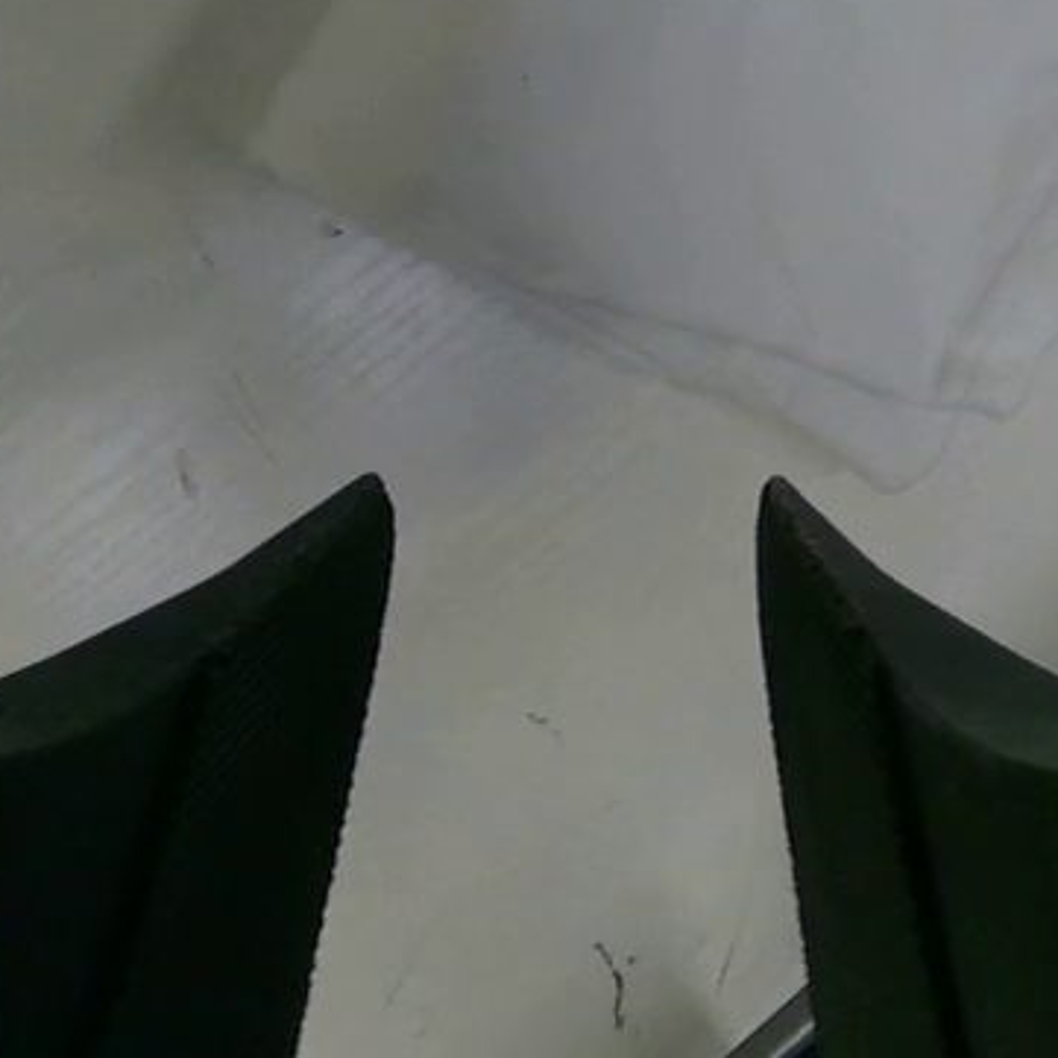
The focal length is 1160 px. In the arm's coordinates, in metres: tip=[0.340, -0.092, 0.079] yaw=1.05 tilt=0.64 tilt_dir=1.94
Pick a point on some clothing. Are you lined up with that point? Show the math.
Clothing: pixel (848, 33)
Where the gripper would land if lowered straight down: (422, 325)
Offset right in the picture ~ 0.081 m
Offset up in the picture ~ 0.046 m
Picture right, in the arm's axes = (cos(yaw), sin(yaw)) = (cos(1.05), sin(1.05)) = (0.498, 0.867)
Picture up, in the arm's axes = (-sin(yaw), cos(yaw)) = (-0.867, 0.498)
Move = offset right * picture right + offset up * picture up = 0.081 * (0.498, 0.867) + 0.046 * (-0.867, 0.498) = (0.000, 0.093) m
New position = tip + move = (0.340, -0.092) + (0.000, 0.093) = (0.340, 0.001) m
Length of the move = sqrt(0.000**2 + 0.093**2) = 0.093 m
Lined up (within 0.02 m)? 0.093 >= 0.02, so no
